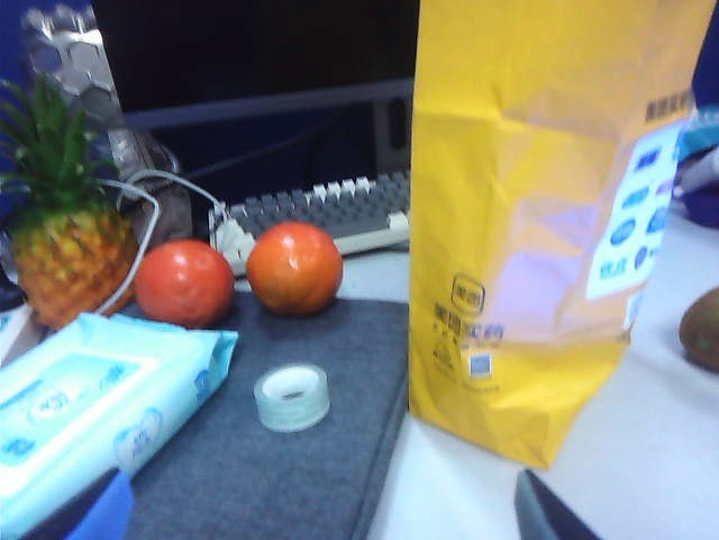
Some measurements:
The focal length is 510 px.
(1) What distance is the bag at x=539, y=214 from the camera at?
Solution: 22.9 centimeters.
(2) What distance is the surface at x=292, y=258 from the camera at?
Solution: 40.0 centimeters.
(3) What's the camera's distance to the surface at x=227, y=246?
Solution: 55.6 centimeters.
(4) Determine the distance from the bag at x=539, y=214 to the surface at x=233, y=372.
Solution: 25.0 centimeters.
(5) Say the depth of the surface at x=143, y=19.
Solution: 46.0 centimeters.
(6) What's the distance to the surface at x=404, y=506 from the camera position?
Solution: 28.6 centimeters.
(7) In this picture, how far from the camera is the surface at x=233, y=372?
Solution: 37.5 centimeters.
